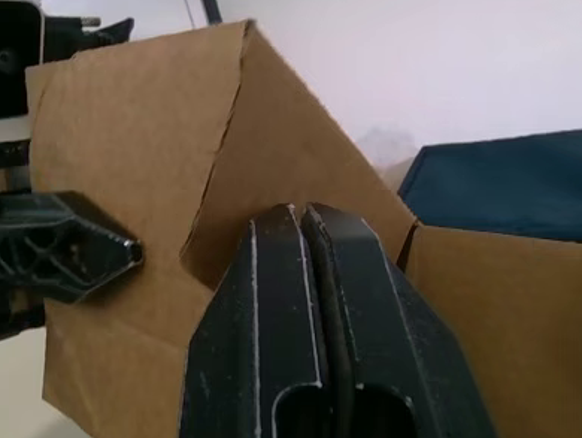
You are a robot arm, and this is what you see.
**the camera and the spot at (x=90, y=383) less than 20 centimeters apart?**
yes

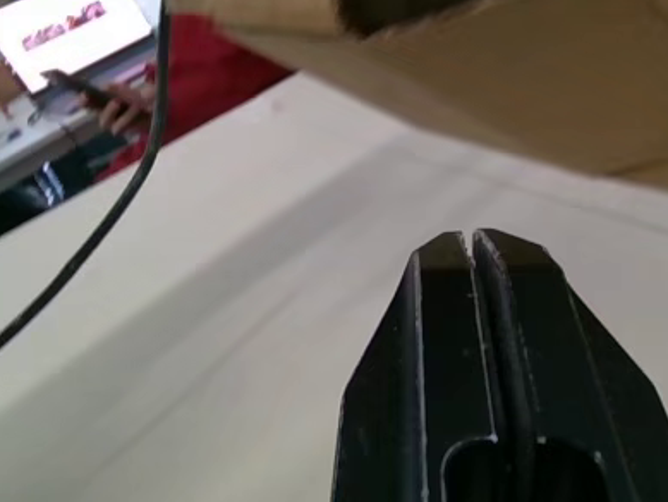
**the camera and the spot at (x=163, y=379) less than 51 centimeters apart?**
yes

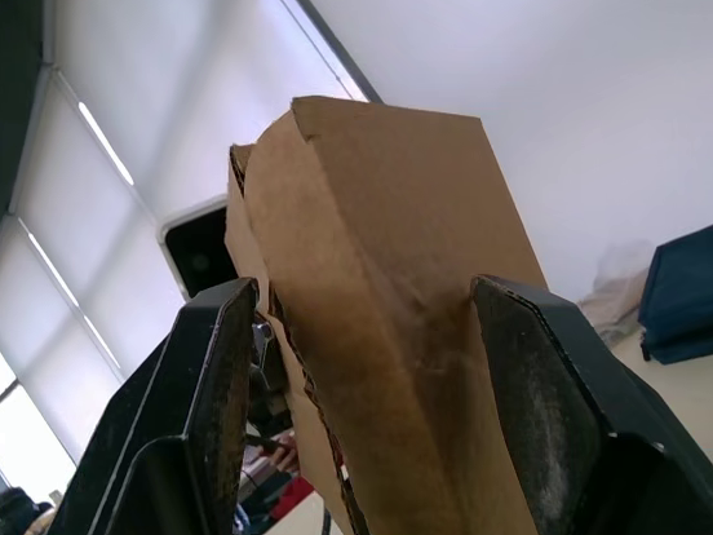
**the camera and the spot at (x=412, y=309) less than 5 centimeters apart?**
no

